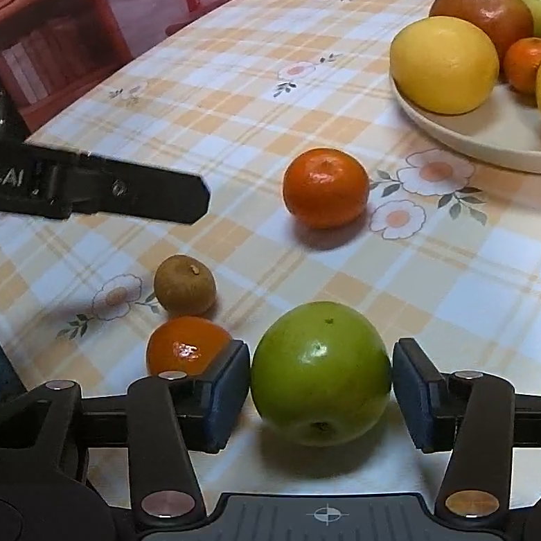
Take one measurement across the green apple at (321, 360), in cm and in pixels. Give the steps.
Actual size: about 4.1 cm
Edge pixels: (321, 300), (321, 447)
Apparent size = 447 - 300 = 147 px
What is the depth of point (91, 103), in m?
0.47
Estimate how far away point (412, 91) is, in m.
0.27
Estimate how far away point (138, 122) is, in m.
0.40
